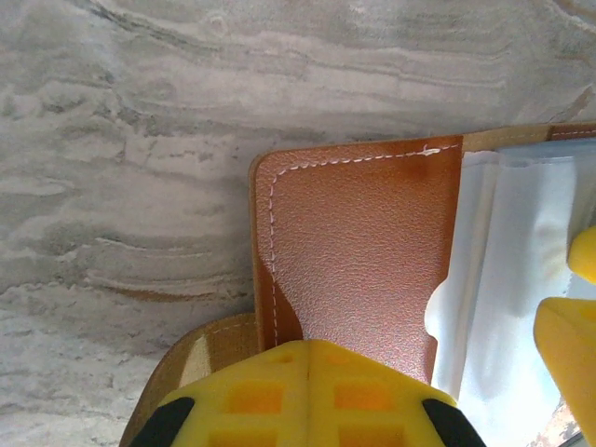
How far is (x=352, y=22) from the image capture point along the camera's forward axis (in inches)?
3.22

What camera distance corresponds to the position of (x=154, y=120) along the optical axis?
73 millimetres

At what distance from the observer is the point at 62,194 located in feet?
0.23

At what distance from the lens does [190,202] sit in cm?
8.1

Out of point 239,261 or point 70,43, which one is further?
point 239,261

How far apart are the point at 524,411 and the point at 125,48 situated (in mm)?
202

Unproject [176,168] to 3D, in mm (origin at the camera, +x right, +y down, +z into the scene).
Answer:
(-27, -12, 77)

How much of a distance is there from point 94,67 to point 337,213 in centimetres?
5.6

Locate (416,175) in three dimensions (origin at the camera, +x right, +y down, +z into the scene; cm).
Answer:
(2.8, -1.2, 9.0)

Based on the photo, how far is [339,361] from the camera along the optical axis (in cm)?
7.7

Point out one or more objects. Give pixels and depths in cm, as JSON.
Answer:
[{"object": "table", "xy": [112, 186], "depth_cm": 7.4}, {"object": "card holder", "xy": [363, 251], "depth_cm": 9.1}]

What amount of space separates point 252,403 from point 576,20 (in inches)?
5.38

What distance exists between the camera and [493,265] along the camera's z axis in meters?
0.11

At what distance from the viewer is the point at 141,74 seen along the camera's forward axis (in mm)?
69

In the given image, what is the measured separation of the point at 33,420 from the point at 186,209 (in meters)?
0.06

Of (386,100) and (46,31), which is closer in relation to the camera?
(46,31)

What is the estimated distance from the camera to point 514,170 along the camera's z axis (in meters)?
0.10
